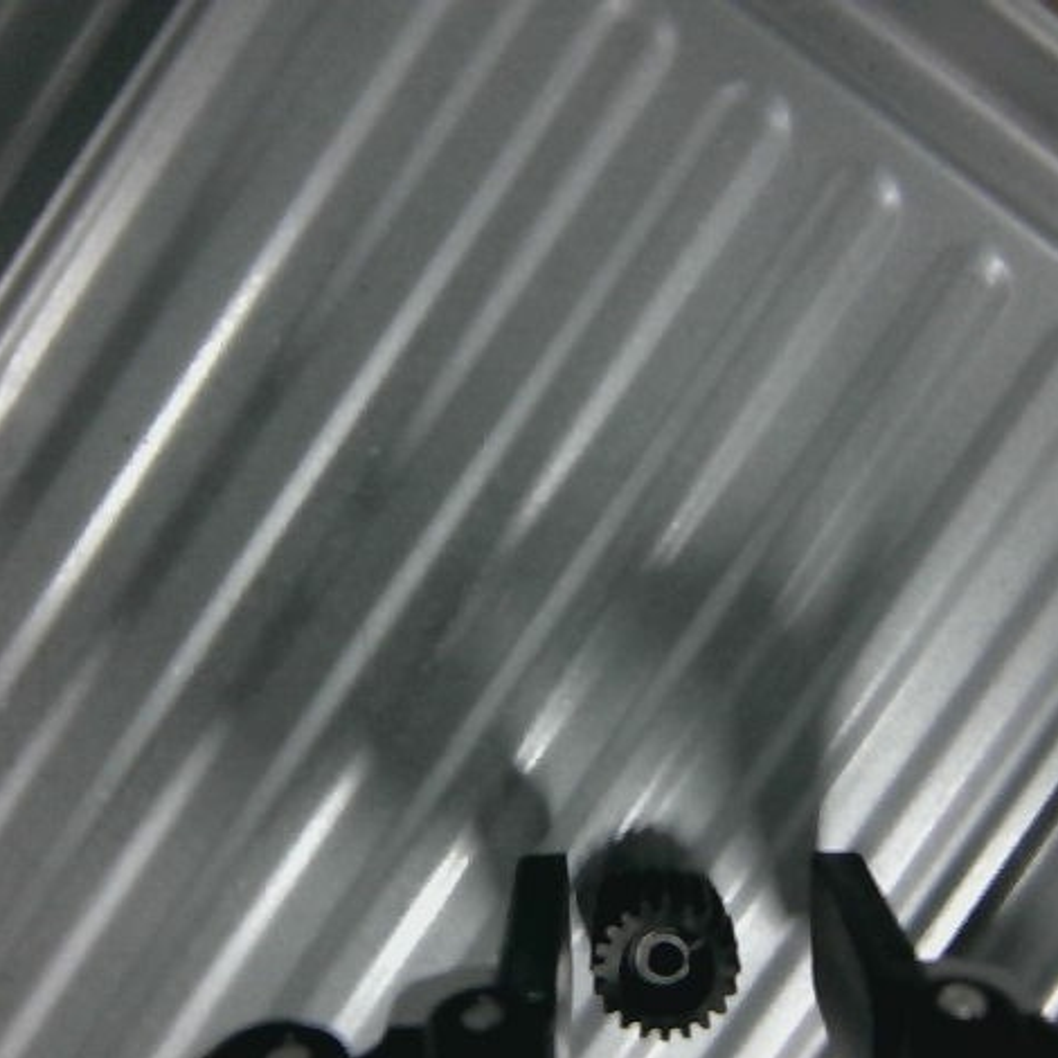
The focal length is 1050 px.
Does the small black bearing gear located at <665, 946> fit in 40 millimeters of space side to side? yes
